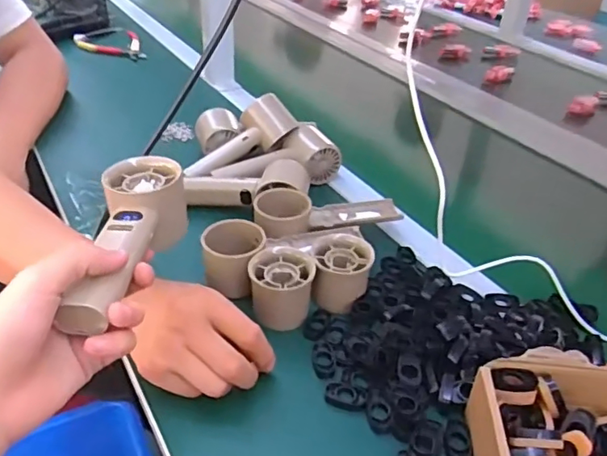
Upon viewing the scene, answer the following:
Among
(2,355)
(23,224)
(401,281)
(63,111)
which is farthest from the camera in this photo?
(63,111)

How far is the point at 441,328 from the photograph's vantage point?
47.0 cm

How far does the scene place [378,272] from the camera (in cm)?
53.5

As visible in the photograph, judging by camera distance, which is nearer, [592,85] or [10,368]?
[10,368]

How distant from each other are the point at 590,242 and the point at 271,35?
1753 mm

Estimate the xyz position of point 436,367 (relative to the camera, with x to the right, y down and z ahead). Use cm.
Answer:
(10.5, 11.0, 43.0)

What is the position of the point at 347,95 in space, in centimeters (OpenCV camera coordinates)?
(20.3, -61.3, 251.2)

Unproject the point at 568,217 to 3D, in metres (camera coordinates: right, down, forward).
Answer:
(0.678, -0.028, 1.392)

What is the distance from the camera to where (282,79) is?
8.622 feet

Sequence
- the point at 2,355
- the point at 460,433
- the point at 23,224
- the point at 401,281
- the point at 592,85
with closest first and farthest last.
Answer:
the point at 2,355, the point at 460,433, the point at 23,224, the point at 401,281, the point at 592,85

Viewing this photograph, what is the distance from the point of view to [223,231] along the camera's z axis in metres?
0.512

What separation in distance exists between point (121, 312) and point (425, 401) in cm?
24.4

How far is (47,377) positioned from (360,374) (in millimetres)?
235

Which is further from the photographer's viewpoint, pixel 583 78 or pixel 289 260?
pixel 583 78

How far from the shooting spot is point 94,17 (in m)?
1.090

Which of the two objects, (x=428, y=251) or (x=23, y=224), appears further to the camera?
(x=428, y=251)

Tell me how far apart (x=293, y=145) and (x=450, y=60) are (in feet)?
1.960

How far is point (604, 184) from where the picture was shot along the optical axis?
1.309 meters

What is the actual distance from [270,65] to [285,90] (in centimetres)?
14.1

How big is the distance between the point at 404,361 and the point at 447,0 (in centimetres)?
117.6

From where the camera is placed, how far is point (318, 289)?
0.489 meters

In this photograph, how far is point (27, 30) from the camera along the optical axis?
801 millimetres

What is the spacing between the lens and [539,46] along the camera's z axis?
3.789ft
